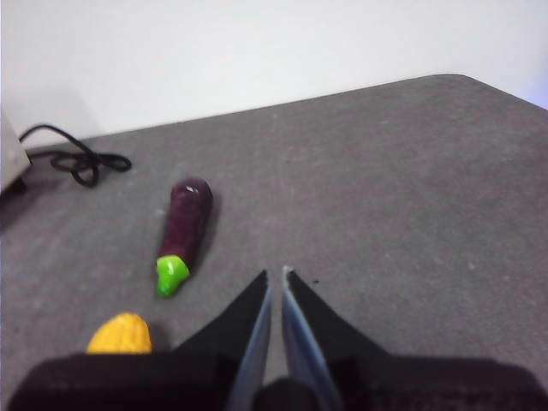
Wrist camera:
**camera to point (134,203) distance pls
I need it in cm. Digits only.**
48.1

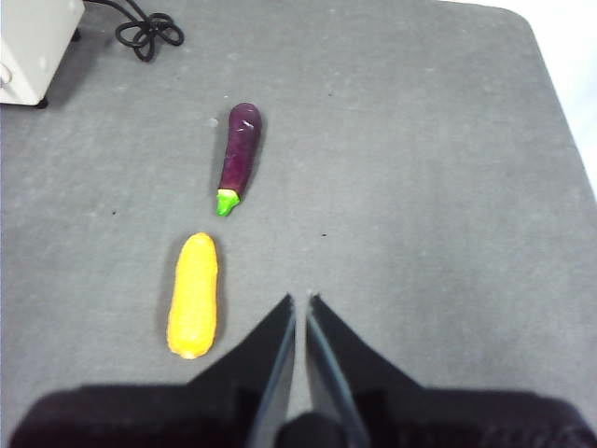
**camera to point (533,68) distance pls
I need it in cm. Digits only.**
72.3

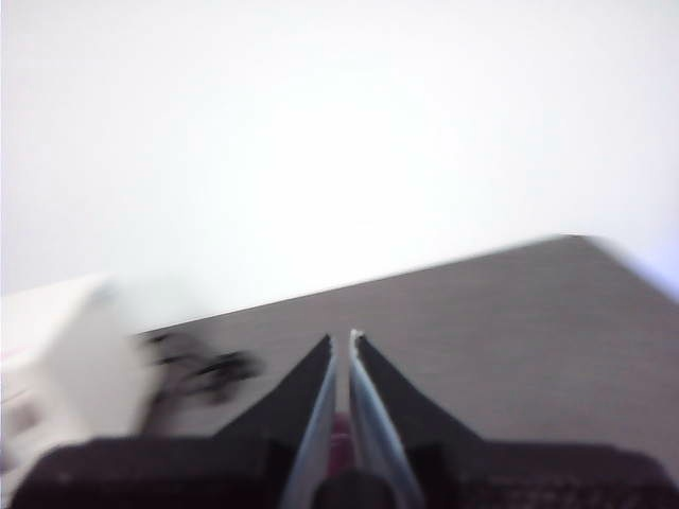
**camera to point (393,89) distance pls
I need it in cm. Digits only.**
73.4

